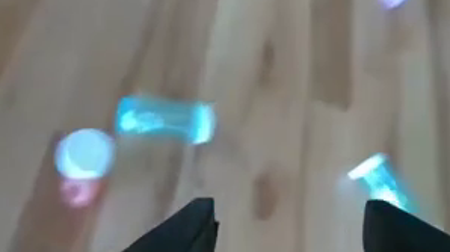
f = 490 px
Prompt: Can the hand, opened 64 mm, get around the white cap at (x=85, y=150)? Return a boolean.
Response: True

